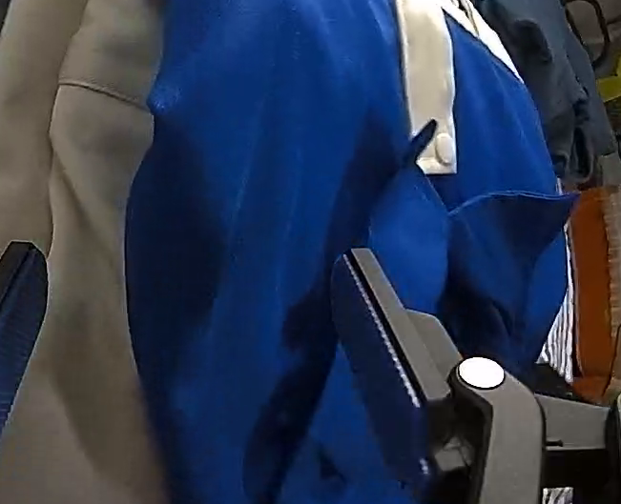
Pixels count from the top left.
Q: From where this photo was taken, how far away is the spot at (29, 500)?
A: It's about 0.13m away.
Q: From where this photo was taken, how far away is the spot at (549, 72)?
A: It's about 0.51m away.
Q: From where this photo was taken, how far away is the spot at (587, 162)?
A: It's about 0.62m away.
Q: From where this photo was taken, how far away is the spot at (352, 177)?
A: It's about 0.16m away.
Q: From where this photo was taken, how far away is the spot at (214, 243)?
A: It's about 0.12m away.
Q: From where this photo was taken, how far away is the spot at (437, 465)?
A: It's about 0.07m away.
